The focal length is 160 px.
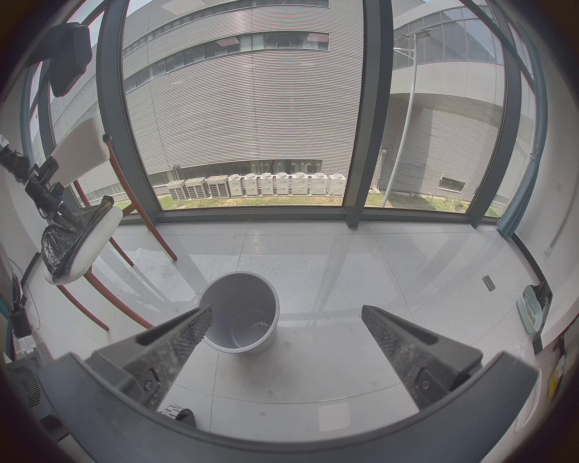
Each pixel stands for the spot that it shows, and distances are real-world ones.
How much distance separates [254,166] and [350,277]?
0.803m

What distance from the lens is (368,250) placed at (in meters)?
0.815

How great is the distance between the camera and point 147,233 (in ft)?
3.075

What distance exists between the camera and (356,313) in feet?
1.848

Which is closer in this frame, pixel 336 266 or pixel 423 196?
pixel 336 266

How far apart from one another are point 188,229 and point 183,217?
0.364ft

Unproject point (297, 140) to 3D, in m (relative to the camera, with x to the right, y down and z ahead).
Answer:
(0.048, -0.505, 0.782)

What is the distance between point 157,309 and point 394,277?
115.5cm

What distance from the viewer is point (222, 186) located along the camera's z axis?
0.952 m

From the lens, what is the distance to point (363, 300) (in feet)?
1.979

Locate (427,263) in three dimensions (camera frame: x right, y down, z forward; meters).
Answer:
(0.817, 0.181, 0.718)

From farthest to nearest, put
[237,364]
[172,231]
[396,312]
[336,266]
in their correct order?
[172,231] → [336,266] → [396,312] → [237,364]

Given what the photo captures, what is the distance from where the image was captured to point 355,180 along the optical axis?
83.3cm

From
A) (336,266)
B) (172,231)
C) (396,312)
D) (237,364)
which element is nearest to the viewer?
(237,364)

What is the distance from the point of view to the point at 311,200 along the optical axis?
3.373ft

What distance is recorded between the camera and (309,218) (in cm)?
101.1

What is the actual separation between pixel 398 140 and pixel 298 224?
2.753 ft

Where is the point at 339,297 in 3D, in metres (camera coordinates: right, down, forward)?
(0.217, 0.280, 0.622)

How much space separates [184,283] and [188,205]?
2.064ft

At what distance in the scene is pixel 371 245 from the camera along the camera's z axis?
0.846m

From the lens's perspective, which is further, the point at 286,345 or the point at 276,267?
the point at 276,267

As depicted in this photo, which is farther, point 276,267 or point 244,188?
point 244,188

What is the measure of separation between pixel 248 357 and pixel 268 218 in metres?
0.776
